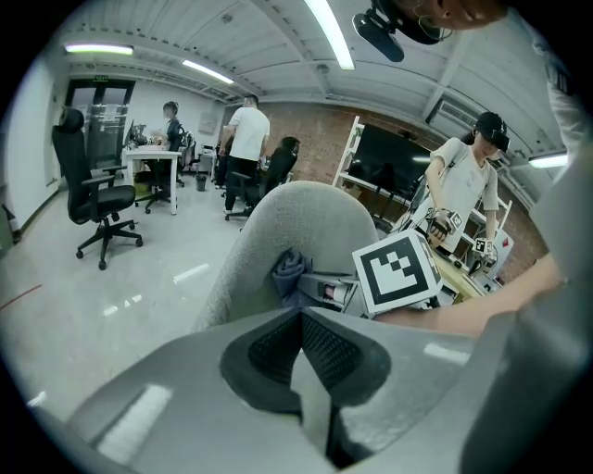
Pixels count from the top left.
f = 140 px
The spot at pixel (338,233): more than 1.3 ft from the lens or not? No
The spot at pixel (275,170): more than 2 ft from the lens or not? Yes
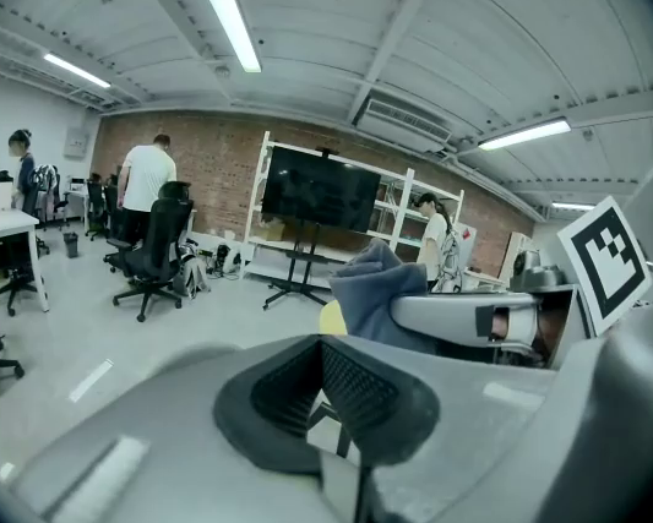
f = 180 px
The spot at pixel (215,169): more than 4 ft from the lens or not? Yes
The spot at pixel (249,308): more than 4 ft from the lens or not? Yes
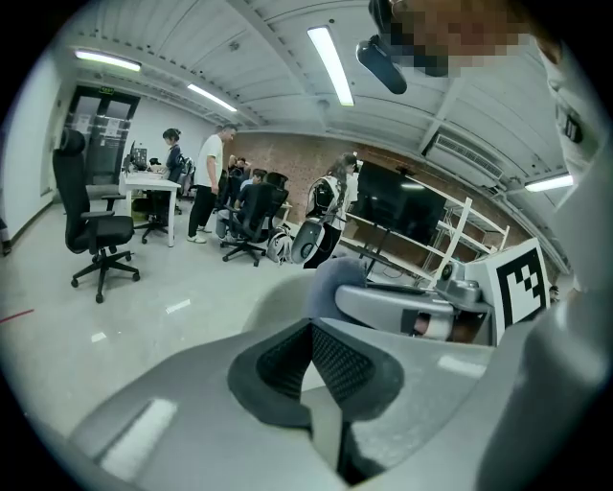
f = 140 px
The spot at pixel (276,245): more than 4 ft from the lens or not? Yes
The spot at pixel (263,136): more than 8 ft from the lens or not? Yes
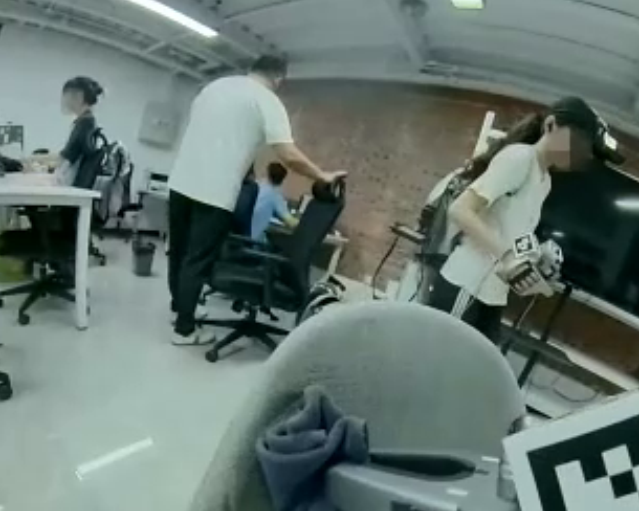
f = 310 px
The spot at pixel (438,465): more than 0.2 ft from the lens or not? Yes
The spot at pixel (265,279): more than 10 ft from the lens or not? No
